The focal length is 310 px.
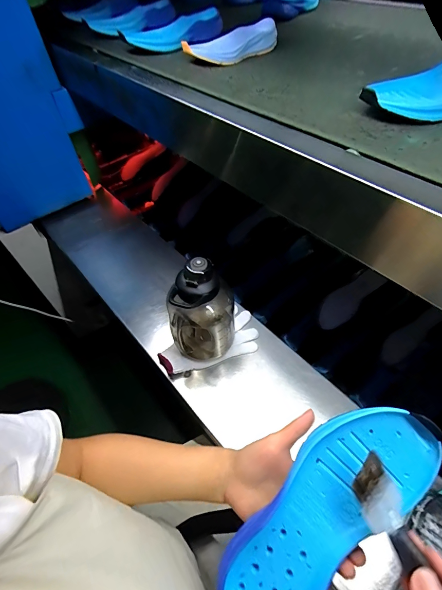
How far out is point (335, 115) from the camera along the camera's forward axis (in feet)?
1.392

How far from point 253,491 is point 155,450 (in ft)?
0.379

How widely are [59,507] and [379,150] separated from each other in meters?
0.453

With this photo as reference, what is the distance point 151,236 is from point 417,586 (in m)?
0.938

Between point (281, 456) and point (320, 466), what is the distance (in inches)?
1.55

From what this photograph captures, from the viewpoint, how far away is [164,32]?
672 millimetres

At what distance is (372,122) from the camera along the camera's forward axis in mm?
412

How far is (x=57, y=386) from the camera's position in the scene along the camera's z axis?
139.5 cm

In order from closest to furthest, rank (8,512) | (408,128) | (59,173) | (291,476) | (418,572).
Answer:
(8,512)
(418,572)
(291,476)
(408,128)
(59,173)

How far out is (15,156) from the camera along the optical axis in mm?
686

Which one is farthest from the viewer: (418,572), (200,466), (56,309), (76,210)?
(56,309)

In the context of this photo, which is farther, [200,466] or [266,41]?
[266,41]

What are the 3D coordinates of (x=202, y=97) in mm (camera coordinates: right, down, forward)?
(-28, -305, 483)

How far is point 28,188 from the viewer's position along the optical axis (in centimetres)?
82.1

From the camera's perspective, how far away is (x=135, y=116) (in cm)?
66.4

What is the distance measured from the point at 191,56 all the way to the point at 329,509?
0.768 m

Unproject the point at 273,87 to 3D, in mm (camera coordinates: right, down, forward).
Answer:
(86, -341, 514)

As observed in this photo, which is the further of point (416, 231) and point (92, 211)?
point (92, 211)

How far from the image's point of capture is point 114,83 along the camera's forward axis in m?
0.589

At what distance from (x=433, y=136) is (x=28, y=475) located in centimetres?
54.5

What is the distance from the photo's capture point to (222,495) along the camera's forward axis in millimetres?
327

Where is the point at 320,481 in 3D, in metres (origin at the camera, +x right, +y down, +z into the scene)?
(0.094, 0.174, 0.292)

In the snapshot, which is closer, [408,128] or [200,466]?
[200,466]
